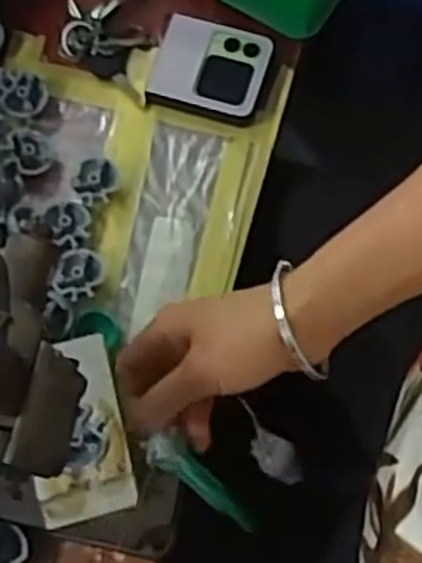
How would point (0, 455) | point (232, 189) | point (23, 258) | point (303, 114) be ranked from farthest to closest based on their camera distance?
1. point (303, 114)
2. point (232, 189)
3. point (23, 258)
4. point (0, 455)

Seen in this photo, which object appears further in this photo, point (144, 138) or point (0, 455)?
point (144, 138)

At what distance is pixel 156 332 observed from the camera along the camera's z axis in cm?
45.9

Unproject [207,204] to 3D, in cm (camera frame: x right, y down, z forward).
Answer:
(-0.3, -6.0, 64.7)

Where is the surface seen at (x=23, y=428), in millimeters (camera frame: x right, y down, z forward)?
(-79, 61, 360)

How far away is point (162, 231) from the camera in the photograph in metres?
0.627

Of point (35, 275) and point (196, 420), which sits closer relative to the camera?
point (35, 275)

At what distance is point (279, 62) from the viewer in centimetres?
67.5

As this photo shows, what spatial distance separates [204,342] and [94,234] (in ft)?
0.760

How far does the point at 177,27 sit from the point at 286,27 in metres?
0.090

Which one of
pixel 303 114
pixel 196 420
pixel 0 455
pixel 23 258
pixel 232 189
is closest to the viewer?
pixel 0 455

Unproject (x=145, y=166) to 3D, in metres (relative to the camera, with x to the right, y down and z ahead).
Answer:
(-0.052, -0.091, 0.651)

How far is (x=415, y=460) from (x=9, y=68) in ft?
1.511

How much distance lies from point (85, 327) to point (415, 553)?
0.996 ft

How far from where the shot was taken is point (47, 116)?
675 millimetres

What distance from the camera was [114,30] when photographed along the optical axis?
0.691 meters

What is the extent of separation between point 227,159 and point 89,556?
0.304 meters

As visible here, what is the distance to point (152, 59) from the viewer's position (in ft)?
2.251

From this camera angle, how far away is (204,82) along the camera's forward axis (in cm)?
65.1

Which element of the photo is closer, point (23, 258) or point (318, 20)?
point (23, 258)

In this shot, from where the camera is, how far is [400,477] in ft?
1.360

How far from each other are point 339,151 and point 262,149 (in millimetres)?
526

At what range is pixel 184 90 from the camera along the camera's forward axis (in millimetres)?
649
